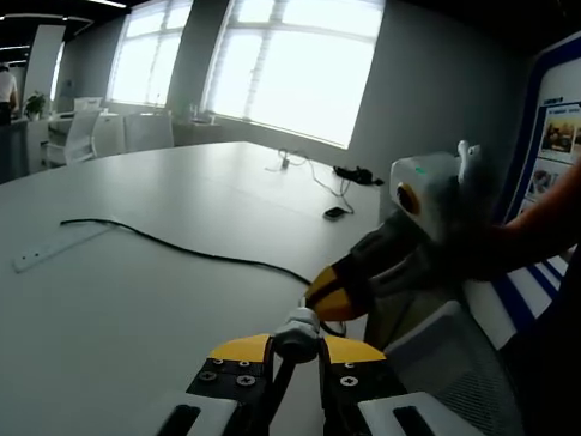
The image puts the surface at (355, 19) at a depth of 6.0 feet.
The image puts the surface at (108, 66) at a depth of 10.3 feet.
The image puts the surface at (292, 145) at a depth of 7.9 feet.
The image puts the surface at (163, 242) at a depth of 1.6 feet.
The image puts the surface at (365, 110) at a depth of 6.6 feet.
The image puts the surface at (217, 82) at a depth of 8.5 feet.
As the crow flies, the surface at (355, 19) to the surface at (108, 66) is 14.1 feet.
